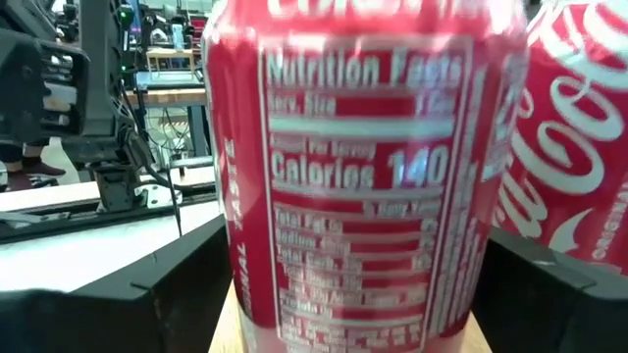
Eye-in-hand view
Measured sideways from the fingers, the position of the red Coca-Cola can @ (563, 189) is 7.7 centimeters to the right.
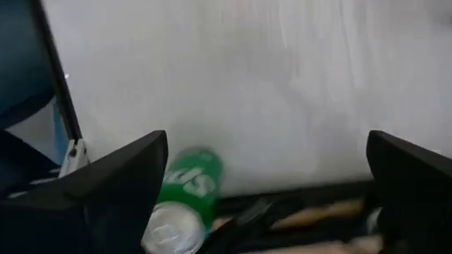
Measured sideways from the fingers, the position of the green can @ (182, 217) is 6.2 centimeters to the left.
